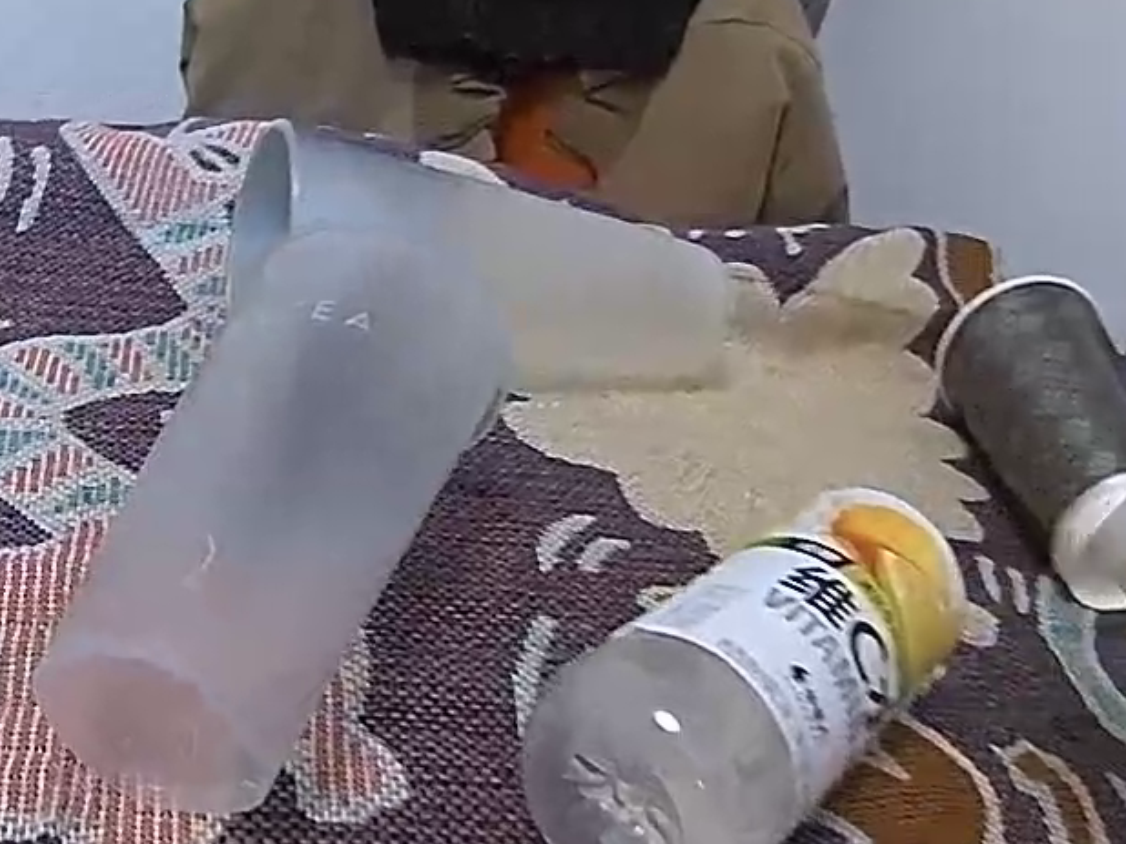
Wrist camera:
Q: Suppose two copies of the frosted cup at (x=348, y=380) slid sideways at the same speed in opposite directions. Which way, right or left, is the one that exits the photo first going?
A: left
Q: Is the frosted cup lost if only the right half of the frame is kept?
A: yes
